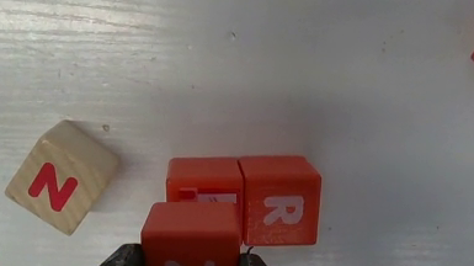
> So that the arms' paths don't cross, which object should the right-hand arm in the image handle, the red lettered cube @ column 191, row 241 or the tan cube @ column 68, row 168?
the red lettered cube
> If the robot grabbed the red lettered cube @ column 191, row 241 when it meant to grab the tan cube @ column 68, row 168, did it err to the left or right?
right
